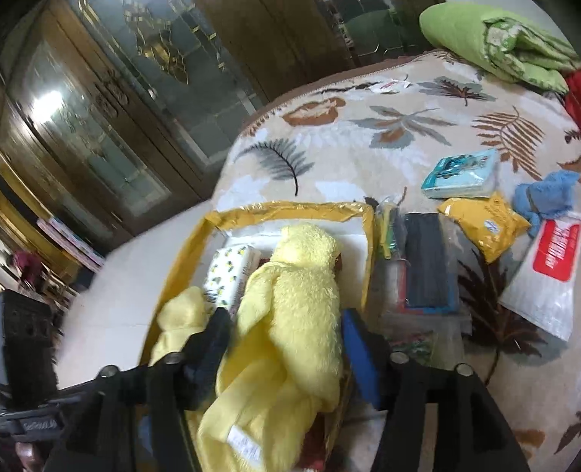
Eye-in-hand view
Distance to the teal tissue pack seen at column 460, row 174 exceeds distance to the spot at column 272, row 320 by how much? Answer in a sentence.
With the spot at column 272, row 320 set to zero depth, the teal tissue pack seen at column 460, row 174 sits at 0.046 m.
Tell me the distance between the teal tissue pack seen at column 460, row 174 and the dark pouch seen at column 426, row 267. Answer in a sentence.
distance from the teal tissue pack seen at column 460, row 174 to the dark pouch seen at column 426, row 267 is roughly 0.090 m
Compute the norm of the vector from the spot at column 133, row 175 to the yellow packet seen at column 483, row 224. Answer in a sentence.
The Euclidean distance from the spot at column 133, row 175 to the yellow packet seen at column 483, row 224 measures 1.665 m.
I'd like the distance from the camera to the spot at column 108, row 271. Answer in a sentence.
The distance from the camera to the spot at column 108, row 271 is 1.639 m.
